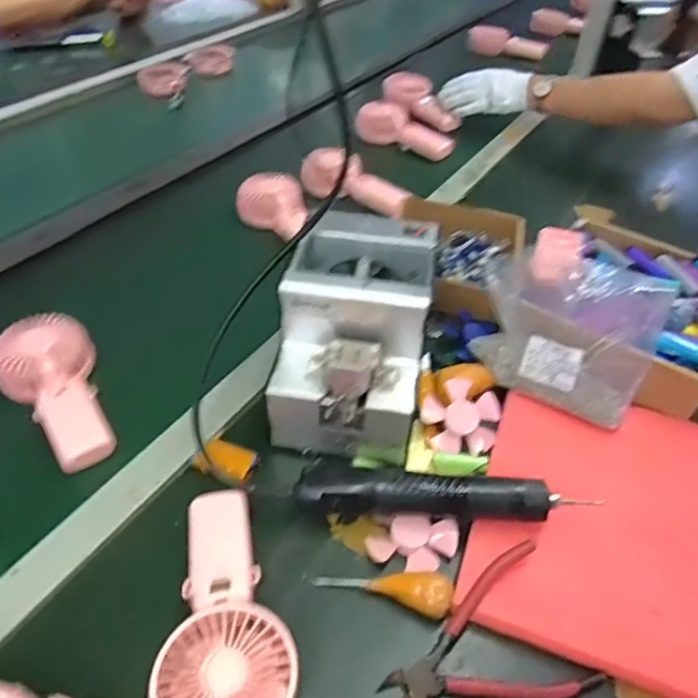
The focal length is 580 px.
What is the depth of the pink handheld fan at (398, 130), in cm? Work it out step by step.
Edge pixels: (355, 116), (454, 144)
Physical size: about 17.8 cm
Size in pixels = sqrt((454 - 355)^2 + (144 - 116)^2) = 103 px
Distance from the camera = focal length * physical size / size in pixels = 580 * 17.8 / 103 = 100.2 cm
